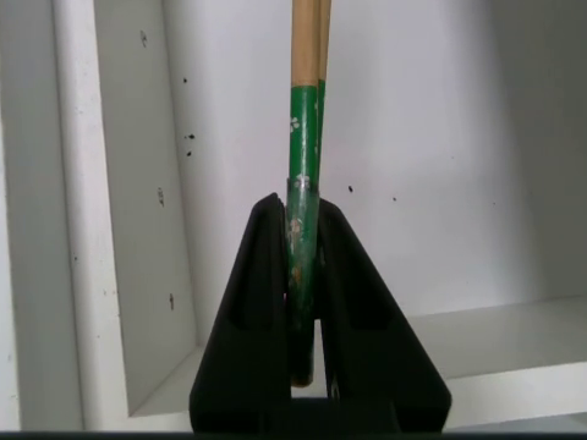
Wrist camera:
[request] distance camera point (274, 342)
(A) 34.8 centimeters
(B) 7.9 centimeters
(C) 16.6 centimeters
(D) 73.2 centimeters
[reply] (B)
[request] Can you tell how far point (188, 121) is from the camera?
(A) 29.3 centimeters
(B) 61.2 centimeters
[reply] (A)
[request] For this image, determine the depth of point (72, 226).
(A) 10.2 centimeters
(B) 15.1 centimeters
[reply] (B)
